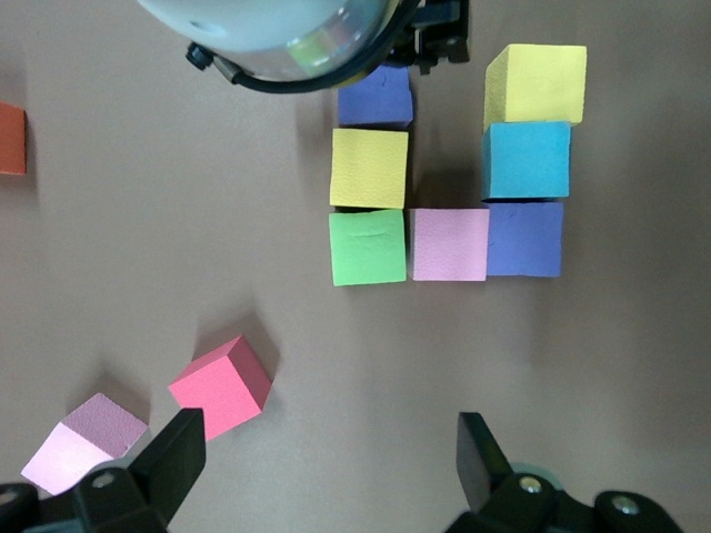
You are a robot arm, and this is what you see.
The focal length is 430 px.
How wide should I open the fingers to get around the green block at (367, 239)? 61 mm
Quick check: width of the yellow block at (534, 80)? 79 mm
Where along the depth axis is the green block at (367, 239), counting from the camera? 351 mm
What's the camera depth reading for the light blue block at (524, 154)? 341 mm
